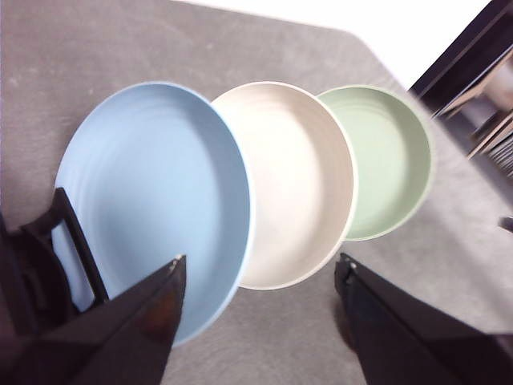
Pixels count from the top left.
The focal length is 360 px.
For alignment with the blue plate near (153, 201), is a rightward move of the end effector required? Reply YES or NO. NO.
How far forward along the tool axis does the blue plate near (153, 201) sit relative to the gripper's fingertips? ~16.9 cm.
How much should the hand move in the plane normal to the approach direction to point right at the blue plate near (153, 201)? Left 9.2 cm, down 4.2 cm.
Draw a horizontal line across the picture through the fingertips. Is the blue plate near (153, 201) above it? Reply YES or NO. YES.
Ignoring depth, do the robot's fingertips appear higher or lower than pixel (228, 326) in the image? Higher.
